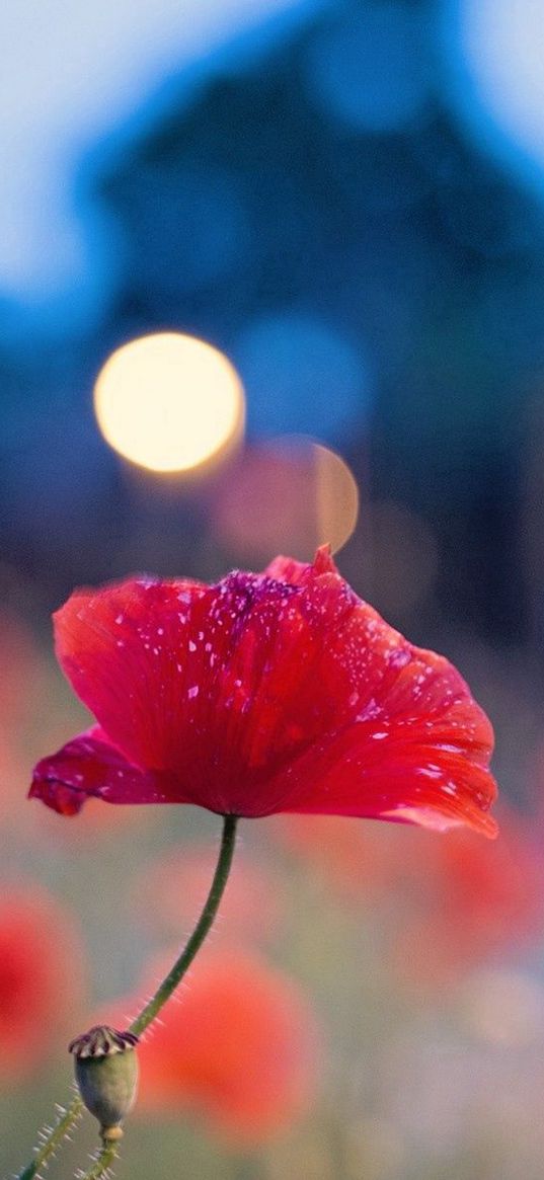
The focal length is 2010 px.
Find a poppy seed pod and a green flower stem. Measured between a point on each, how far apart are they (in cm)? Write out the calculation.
Poppy seed pod: at (106, 1075), depth ≈ 29.4 cm
Green flower stem: at (198, 931), depth ≈ 29.5 cm
Difference in the image plane ≈ 2.5 cm
Depth difference = 29.5 − 29.4 = 0.1 cm
Distance = √(difference in the image plane² + depth difference²) = √(2.5² + 0.1²) = 2.5 cm
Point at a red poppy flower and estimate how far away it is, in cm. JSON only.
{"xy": [264, 705], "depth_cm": 33.1}
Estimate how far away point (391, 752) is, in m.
0.339
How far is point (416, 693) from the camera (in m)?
0.338
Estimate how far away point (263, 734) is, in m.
0.332
